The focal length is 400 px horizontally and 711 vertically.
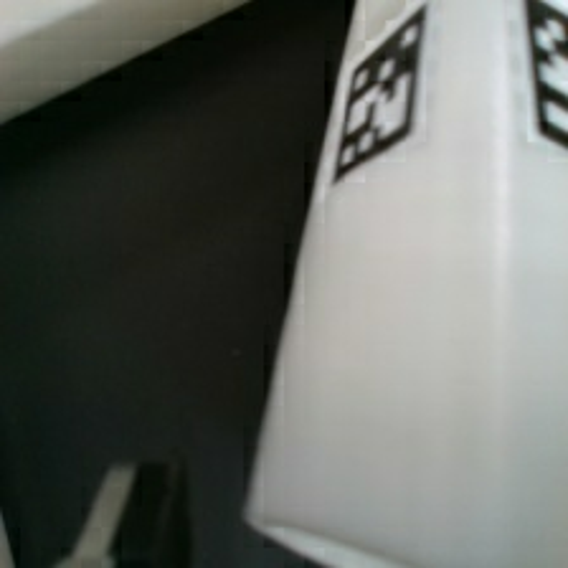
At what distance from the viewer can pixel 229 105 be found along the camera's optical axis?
129 mm

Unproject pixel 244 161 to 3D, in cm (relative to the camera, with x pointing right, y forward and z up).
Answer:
(-1.4, 13.0, 2.2)

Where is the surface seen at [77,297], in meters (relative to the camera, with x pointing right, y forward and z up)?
(-0.062, 0.118, -0.003)

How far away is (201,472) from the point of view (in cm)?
12.7

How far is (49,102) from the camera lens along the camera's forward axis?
0.380ft

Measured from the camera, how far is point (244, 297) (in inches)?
5.14

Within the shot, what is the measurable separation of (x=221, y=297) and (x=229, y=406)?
0.79 inches

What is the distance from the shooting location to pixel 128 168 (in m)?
0.121

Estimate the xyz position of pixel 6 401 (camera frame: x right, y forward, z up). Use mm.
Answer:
(-80, 114, -20)

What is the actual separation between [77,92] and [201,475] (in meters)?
0.075

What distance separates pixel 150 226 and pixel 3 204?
0.040 meters

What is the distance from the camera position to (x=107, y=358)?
0.395 ft

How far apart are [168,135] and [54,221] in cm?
3.5

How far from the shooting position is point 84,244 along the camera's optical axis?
0.389ft

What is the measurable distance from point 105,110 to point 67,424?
2.10 inches

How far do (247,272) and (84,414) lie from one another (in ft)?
0.176

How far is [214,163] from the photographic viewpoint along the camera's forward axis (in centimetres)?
12.8

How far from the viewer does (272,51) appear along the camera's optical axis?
13.2 centimetres
